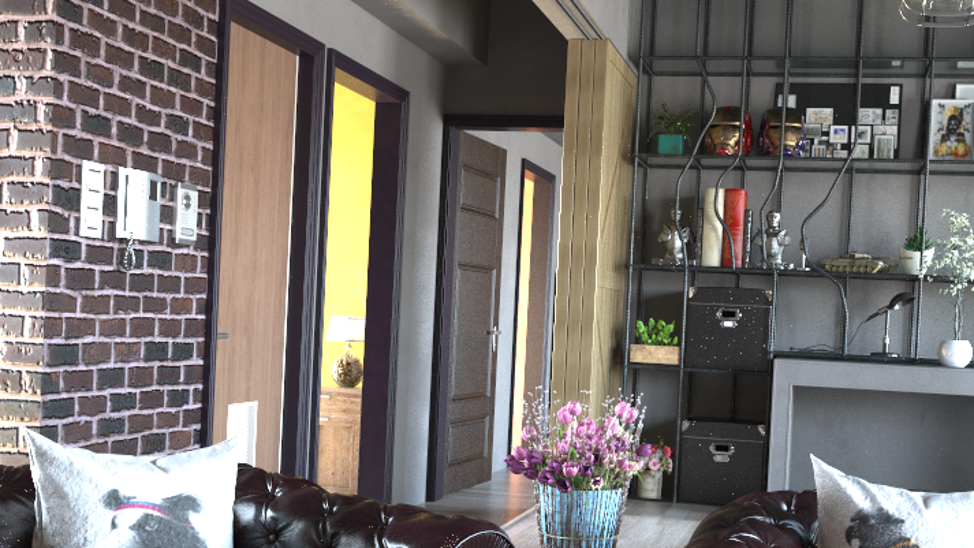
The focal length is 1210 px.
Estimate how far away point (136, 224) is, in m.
4.446
